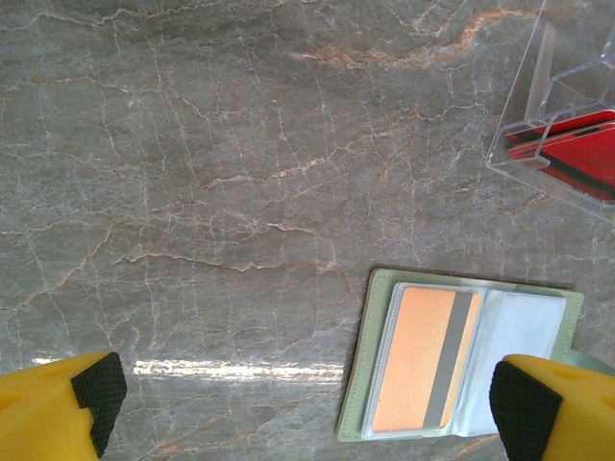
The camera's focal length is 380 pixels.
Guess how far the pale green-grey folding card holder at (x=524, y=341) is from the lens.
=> approximately 23.6 cm
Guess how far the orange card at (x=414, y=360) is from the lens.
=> approximately 21.5 cm
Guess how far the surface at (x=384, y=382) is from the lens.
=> approximately 21.2 cm
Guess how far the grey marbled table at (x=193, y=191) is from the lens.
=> approximately 17.0 cm
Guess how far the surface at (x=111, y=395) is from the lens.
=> approximately 8.9 cm
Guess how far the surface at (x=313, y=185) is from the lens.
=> approximately 18.6 cm
